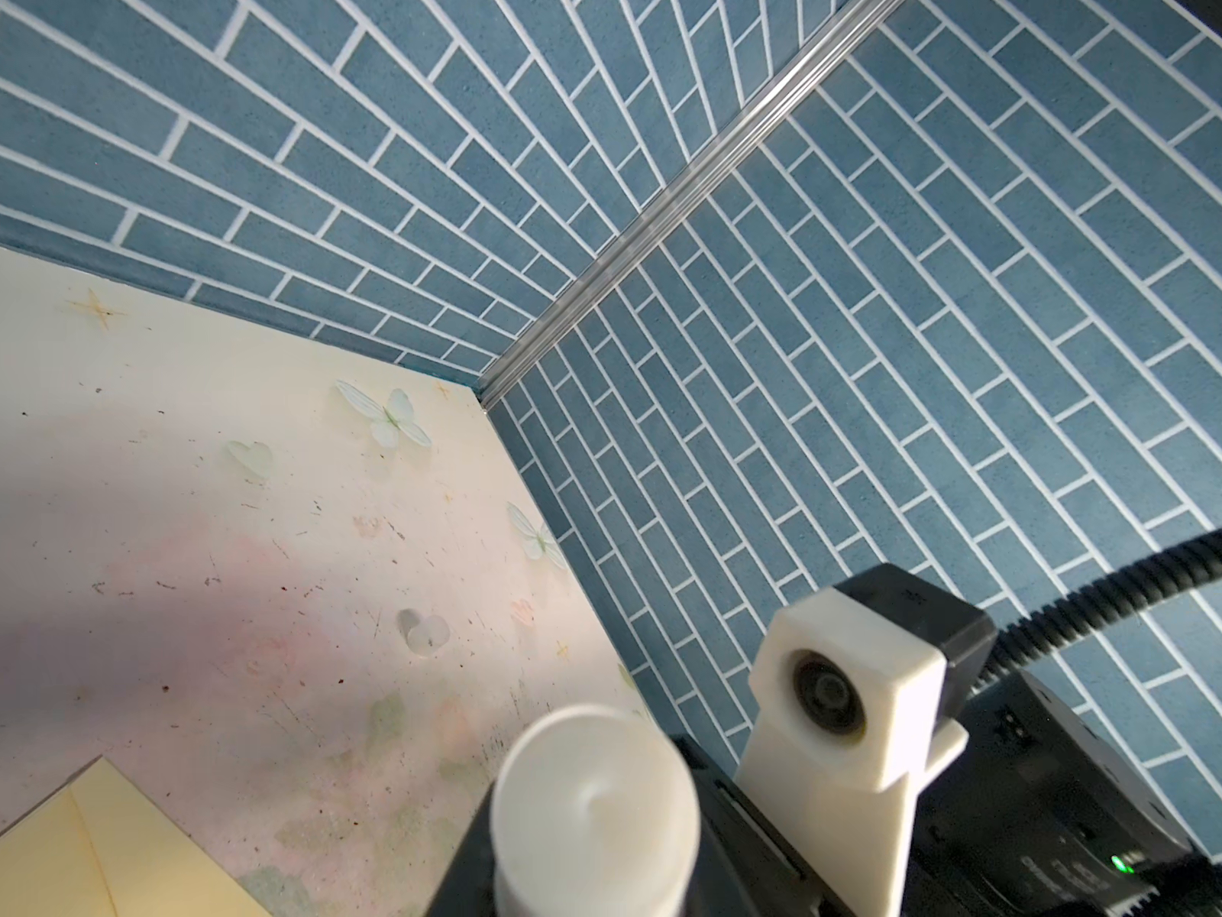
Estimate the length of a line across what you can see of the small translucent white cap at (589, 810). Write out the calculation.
Real size ≈ 2.6 cm
Endpoints: (491, 810), (698, 810)
Size in the image = 698 - 491 = 207 px
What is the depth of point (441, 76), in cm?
42.5
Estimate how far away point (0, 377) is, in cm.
30.1
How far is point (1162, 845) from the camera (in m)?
0.140
